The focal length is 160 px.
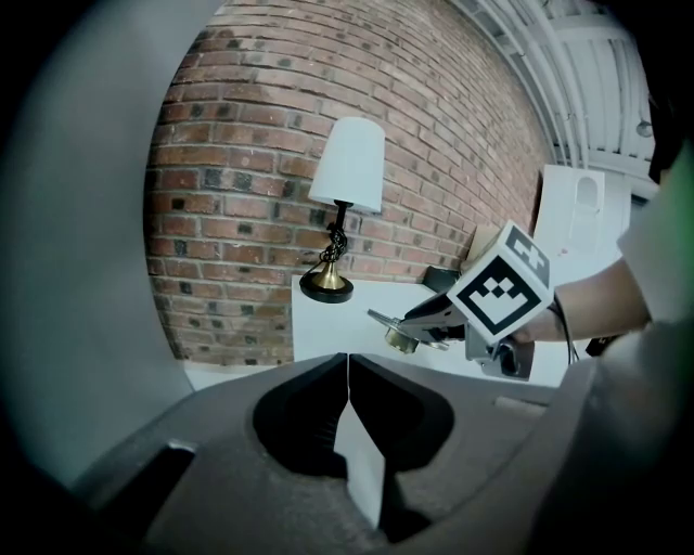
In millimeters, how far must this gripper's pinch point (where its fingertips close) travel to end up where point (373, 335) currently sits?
188

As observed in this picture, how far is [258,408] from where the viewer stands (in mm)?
46

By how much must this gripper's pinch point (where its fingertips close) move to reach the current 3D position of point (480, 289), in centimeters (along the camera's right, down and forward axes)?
(10.2, -4.2, 0.3)

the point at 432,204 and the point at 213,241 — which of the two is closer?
the point at 213,241

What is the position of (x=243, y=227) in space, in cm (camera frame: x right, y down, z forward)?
(-26.2, -12.4, 36.3)

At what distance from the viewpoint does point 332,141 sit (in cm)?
25.8

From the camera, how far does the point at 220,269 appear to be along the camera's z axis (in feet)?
1.24

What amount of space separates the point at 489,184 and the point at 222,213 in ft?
3.56

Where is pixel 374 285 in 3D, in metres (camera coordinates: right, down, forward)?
(0.085, 0.030, 0.516)

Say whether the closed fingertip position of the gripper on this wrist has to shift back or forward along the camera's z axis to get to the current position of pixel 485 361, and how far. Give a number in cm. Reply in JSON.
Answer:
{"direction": "forward", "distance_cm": 2.3}

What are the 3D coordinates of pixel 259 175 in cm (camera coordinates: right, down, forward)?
(-21.1, -24.4, 32.9)

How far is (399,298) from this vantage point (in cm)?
46.5

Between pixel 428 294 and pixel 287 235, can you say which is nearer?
pixel 287 235

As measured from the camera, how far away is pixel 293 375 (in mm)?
73

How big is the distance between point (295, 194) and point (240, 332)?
1.499 feet

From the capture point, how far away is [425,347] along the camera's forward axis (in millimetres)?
282

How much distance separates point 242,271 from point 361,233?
35.7 cm

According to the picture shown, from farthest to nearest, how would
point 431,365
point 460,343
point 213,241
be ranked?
point 213,241
point 460,343
point 431,365

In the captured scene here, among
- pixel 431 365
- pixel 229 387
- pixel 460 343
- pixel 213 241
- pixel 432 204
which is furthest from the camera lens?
pixel 432 204

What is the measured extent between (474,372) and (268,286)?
1.730 feet

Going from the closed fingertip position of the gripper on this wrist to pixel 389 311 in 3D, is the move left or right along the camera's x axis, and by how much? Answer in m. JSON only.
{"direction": "right", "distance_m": 0.093}

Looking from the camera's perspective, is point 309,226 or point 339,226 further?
point 309,226

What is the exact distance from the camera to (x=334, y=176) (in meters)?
0.27

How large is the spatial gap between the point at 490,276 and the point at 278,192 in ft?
1.43

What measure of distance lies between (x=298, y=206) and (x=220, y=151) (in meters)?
0.24

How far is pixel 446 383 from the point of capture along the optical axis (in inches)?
2.45

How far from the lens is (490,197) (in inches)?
24.76
